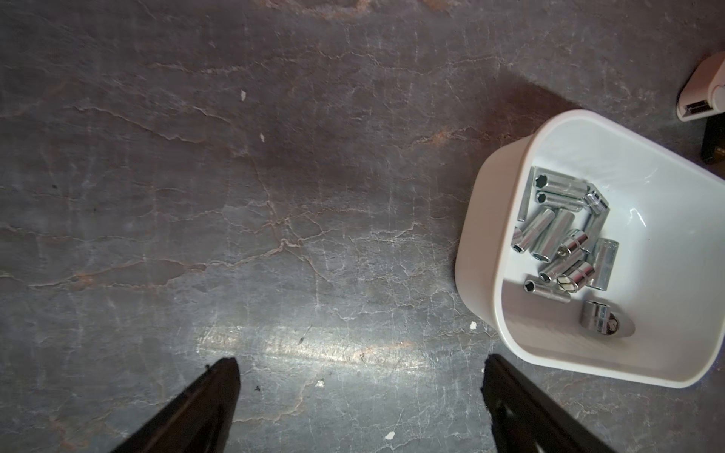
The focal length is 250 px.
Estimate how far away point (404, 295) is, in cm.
21.5
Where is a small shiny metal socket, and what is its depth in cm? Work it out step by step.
Pixel: (542, 290)
Opposite edges: (523, 284), (570, 298)
Size in the image = sqrt((570 - 523)**2 + (298 - 284)**2) = 49 px
Physical size ~ 4.9 cm
Distance from the camera = focal length * physical size / size in the image = 250 * 4.9 / 49 = 25.0 cm
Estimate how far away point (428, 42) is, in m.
0.209
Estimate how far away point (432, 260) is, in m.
0.220
